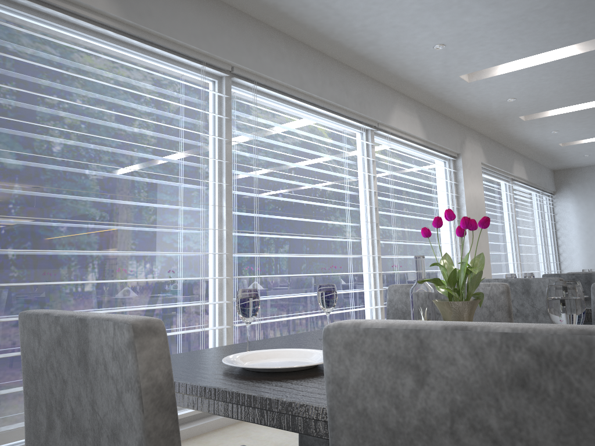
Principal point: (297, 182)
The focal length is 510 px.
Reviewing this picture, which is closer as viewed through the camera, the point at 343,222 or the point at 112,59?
the point at 112,59

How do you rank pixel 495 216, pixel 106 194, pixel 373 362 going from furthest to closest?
pixel 495 216, pixel 106 194, pixel 373 362

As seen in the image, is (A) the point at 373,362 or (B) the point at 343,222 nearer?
(A) the point at 373,362

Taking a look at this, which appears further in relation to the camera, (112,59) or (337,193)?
(337,193)

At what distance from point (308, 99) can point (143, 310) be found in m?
1.95

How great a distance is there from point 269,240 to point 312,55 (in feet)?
4.77

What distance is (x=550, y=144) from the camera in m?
7.25

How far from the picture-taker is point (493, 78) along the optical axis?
183 inches

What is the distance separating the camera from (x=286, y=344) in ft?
4.09

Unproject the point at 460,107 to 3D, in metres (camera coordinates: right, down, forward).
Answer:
(1.74, -0.80, 5.49)

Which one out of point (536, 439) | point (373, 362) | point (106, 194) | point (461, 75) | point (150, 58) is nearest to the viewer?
point (536, 439)

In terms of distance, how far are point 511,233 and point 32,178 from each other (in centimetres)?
673

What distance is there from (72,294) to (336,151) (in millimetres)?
2438

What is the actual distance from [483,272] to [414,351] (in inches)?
237

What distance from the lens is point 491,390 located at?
1.23 ft

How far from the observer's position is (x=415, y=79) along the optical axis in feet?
15.2

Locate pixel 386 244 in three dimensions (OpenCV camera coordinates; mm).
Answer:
(816, 564, 4698)

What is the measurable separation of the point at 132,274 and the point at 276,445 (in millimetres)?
1109

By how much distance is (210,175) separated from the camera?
125 inches

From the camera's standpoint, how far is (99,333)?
1.95 feet

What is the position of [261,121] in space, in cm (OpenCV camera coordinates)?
(-25, -43, 360)

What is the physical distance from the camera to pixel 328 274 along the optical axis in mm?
3953

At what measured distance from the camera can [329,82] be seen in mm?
4022
